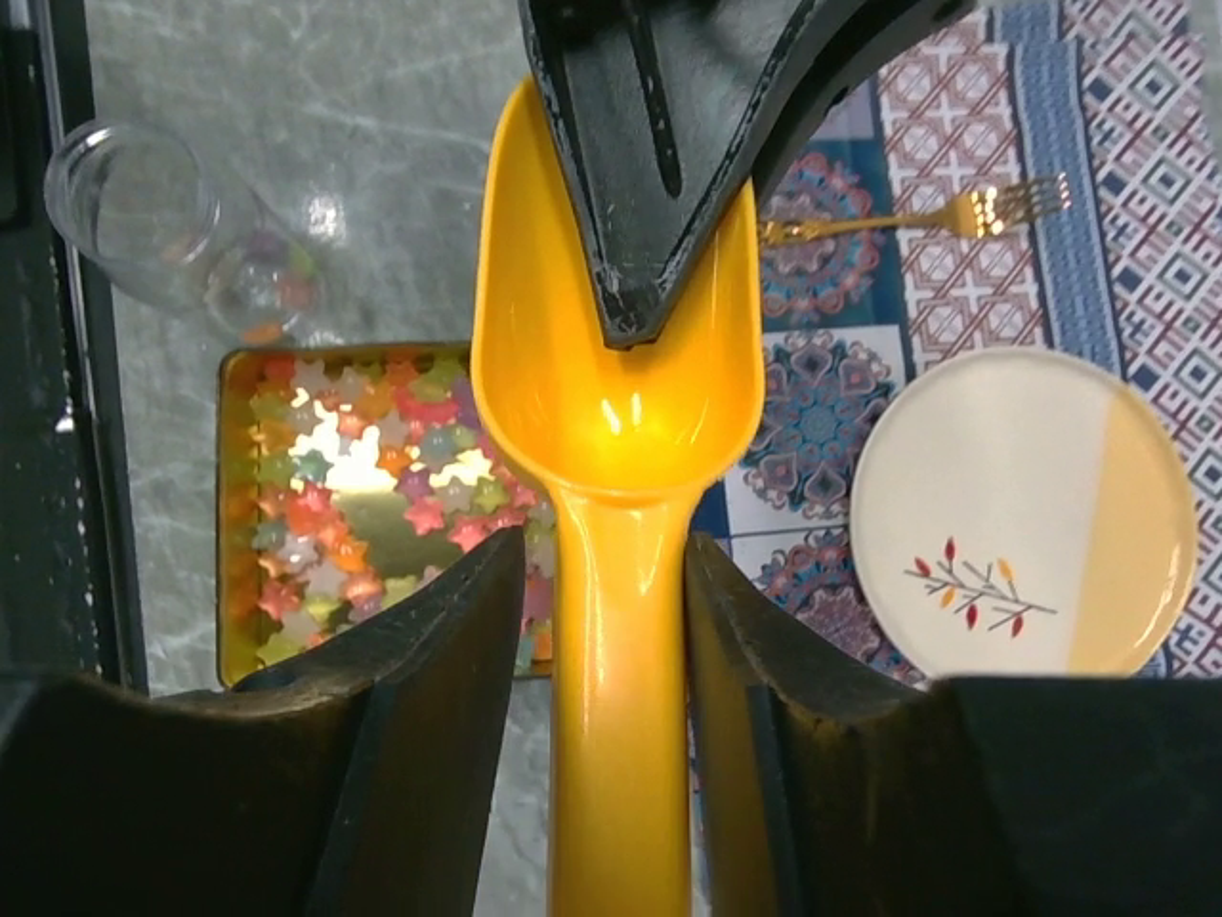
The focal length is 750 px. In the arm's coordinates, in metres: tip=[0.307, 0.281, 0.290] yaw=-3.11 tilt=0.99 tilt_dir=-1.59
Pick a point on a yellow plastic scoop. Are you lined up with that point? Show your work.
Yellow plastic scoop: at (625, 434)
Where the gripper would land, going straight down: (598, 548)
Offset right in the image ≈ 0.008 m
Offset up in the image ≈ 0.028 m
Image right, in the arm's axes = (cos(yaw), sin(yaw)) = (cos(-3.11), sin(-3.11)) = (-1.000, -0.032)
Image up, in the arm's axes = (-sin(yaw), cos(yaw)) = (0.032, -1.000)
Move = offset right * image right + offset up * image up = 0.008 * (-1.000, -0.032) + 0.028 * (0.032, -1.000) = (-0.007, -0.028) m
New position = tip + move = (0.307, 0.281) + (-0.007, -0.028) = (0.300, 0.253) m
Distance to move = sqrt((-0.007)^2 + (-0.028)^2) = 0.029 m
Lined up (within 0.02 m)? 0.029 >= 0.02, so no
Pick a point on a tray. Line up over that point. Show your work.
Tray: at (340, 516)
Where the gripper would land, going straight down: (598, 548)
Offset right in the image ≈ -0.131 m
Offset up in the image ≈ 0.015 m
Image right, in the arm's axes = (cos(yaw), sin(yaw)) = (cos(-3.11), sin(-3.11)) = (-1.000, -0.032)
Image up, in the arm's axes = (-sin(yaw), cos(yaw)) = (0.032, -1.000)
Move = offset right * image right + offset up * image up = -0.131 * (-1.000, -0.032) + 0.015 * (0.032, -1.000) = (0.131, -0.011) m
New position = tip + move = (0.307, 0.281) + (0.131, -0.011) = (0.438, 0.270) m
Distance to move = sqrt(0.131^2 + (-0.011)^2) = 0.131 m
Lined up before the move (within 0.02 m)? 0.131 >= 0.02, so no
